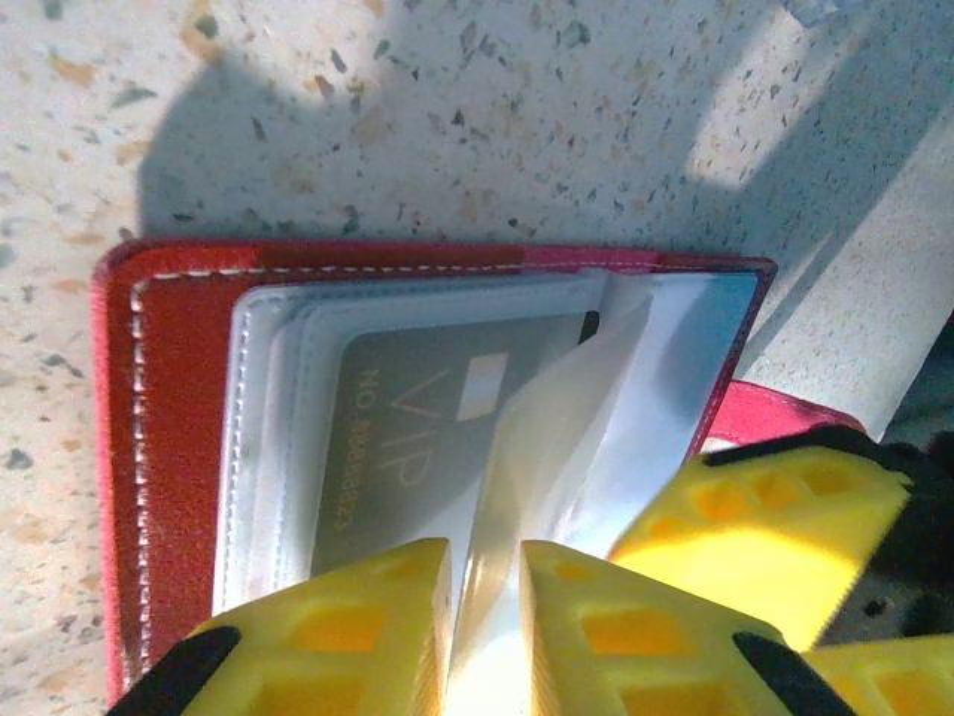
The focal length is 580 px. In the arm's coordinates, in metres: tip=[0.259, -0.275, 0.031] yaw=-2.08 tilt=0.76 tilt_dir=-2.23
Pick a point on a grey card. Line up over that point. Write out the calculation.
Grey card: pixel (418, 448)
Where the gripper would land: (444, 533)
Gap right in the image ≈ -0.004 m
Gap up in the image ≈ 0.022 m
Image right, in the arm's axes = (cos(yaw), sin(yaw)) = (cos(-2.08), sin(-2.08)) = (-0.487, -0.873)
Image up, in the arm's axes = (-sin(yaw), cos(yaw)) = (0.873, -0.487)
Move = gap right × image right + gap up × image up = -0.004 × (-0.487, -0.873) + 0.022 × (0.873, -0.487) = (0.021, -0.007) m
Target = tip + move = (0.259, -0.275) + (0.021, -0.007) = (0.280, -0.282) m
Length of the move = √(0.021² + (-0.007)²) = 0.022 m
Lined up to begin with (within 0.02 m)? 0.022 ≥ 0.02, so no
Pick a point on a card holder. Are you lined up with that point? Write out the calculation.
Card holder: pixel (164, 478)
Where the gripper would land: (444, 533)
Gap right in the image ≈ -0.035 m
Gap up in the image ≈ 0.033 m
Image right, in the arm's axes = (cos(yaw), sin(yaw)) = (cos(-2.08), sin(-2.08)) = (-0.487, -0.873)
Image up, in the arm's axes = (-sin(yaw), cos(yaw)) = (0.873, -0.487)
Move = gap right × image right + gap up × image up = -0.035 × (-0.487, -0.873) + 0.033 × (0.873, -0.487) = (0.046, 0.014) m
Target = tip + move = (0.259, -0.275) + (0.046, 0.014) = (0.305, -0.261) m
Length of the move = √(0.046² + 0.014²) = 0.048 m
Lined up (within 0.02 m)? 0.048 ≥ 0.02, so no
